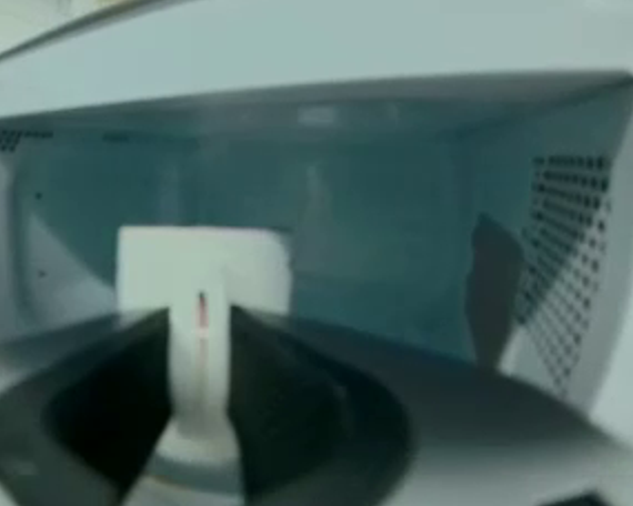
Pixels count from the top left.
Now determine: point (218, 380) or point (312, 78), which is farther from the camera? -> The more distant is point (218, 380).
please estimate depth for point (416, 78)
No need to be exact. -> 3 inches from the camera.
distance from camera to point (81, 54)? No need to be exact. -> 3 inches.
